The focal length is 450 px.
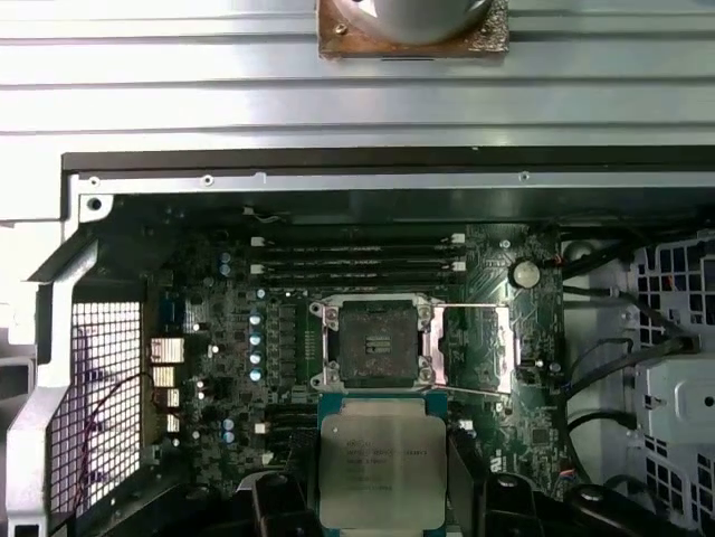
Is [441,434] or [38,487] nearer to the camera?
[441,434]

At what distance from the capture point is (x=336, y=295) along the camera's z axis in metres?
0.34

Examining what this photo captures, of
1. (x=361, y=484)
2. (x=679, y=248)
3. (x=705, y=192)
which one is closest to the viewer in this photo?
(x=361, y=484)

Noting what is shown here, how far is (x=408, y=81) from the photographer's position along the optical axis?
1.214 ft

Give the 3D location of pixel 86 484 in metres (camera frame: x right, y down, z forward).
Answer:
(-0.140, 0.110, 0.228)

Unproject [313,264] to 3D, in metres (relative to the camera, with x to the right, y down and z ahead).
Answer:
(-0.032, -0.006, 0.338)

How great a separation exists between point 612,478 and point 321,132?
34.8 cm

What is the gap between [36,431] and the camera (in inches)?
7.24

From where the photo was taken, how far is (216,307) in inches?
13.29

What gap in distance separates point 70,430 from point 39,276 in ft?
0.24

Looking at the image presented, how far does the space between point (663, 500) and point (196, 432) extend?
0.34 meters

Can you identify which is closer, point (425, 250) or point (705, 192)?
point (705, 192)

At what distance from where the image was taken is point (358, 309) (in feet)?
1.10

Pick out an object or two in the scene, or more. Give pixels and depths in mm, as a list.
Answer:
- cpu (381, 465): 149 mm
- open socket (374, 347): 335 mm

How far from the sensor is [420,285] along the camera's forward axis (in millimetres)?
339

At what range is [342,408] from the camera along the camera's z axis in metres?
0.15

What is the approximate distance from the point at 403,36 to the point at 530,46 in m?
0.11

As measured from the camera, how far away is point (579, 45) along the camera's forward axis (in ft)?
1.22
